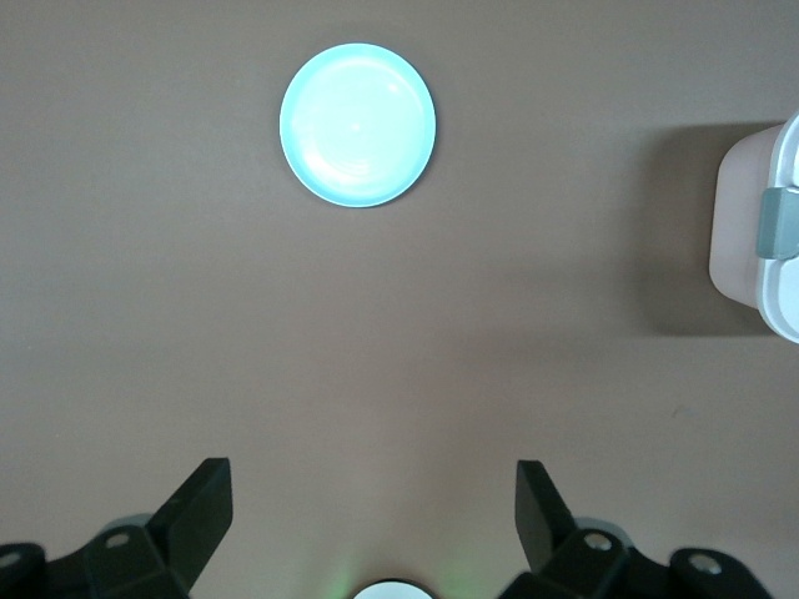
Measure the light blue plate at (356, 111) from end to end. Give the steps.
True size ~ 18.6 cm
Opposite edges: (357, 44), (357, 206)
Apparent size = 206 - 44 = 162 px
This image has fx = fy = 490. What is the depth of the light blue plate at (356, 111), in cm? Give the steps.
Depth = focal length * true size / apparent size = 490 * 18.6 / 162 = 56.3 cm
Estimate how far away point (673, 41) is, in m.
0.55
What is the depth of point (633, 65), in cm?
56.0
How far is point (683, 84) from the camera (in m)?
0.56
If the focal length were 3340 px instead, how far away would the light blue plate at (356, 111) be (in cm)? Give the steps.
Depth = focal length * true size / apparent size = 3340 * 18.6 / 162 = 383.5 cm
